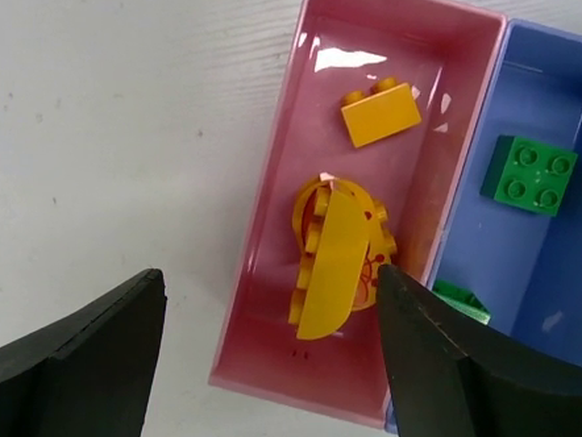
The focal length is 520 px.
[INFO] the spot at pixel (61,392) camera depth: 3.2 in
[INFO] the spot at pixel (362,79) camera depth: 10.1 in
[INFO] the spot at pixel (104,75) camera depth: 10.4 in
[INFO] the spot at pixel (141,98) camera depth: 10.5 in
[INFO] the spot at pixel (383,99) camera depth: 8.9 in
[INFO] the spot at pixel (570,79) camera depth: 9.6 in
